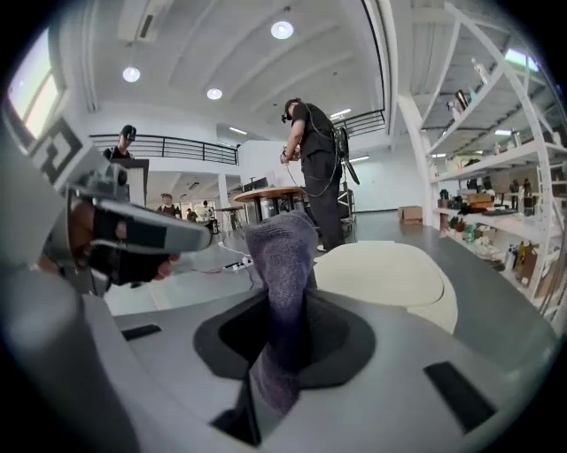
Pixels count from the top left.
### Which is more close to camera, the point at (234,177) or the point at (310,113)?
the point at (310,113)

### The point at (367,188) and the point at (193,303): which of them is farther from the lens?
the point at (367,188)

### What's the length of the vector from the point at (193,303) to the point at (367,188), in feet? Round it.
approximately 20 feet

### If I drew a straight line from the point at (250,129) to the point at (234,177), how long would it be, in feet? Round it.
approximately 9 feet

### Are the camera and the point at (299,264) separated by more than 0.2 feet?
yes

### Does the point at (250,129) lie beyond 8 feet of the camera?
yes

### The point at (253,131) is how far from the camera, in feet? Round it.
approximately 20 feet

